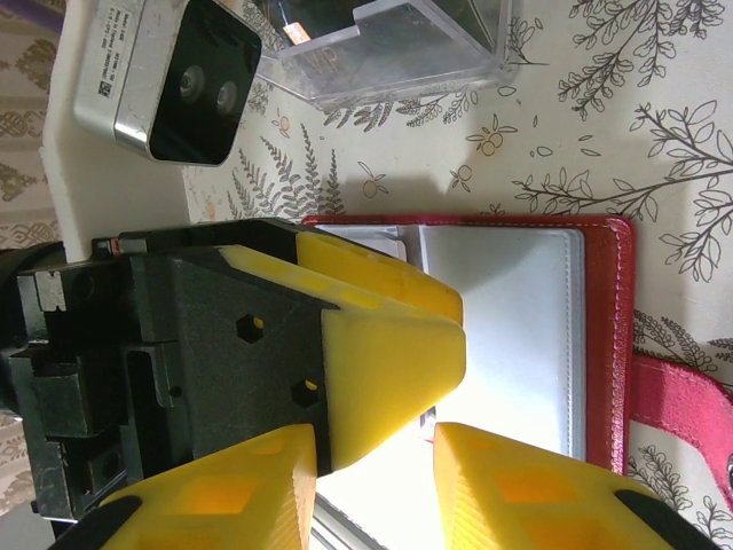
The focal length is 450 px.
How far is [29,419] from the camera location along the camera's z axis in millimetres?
100

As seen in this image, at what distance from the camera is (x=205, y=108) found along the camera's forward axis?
0.13m

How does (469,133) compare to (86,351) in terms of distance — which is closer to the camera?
(86,351)

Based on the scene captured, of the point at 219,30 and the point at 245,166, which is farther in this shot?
the point at 245,166

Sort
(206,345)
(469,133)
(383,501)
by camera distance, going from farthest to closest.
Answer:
(383,501), (469,133), (206,345)

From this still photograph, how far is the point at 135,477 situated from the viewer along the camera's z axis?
10.9cm

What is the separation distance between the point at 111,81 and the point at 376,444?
0.11 metres

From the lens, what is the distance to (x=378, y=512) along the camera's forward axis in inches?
10.06

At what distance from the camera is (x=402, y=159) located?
0.18 meters

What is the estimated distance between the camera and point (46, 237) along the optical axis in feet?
1.95

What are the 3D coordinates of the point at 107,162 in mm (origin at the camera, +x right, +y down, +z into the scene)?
(-74, -32, 125)

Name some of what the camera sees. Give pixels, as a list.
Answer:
- clear plastic box (389, 47)

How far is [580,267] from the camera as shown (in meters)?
0.13

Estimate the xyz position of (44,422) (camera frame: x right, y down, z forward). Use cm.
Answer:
(-7.3, 3.3, 9.9)

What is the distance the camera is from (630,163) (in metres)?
0.12

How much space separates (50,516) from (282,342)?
7.2 cm

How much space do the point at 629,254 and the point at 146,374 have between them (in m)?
0.13

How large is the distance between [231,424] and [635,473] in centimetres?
12.4
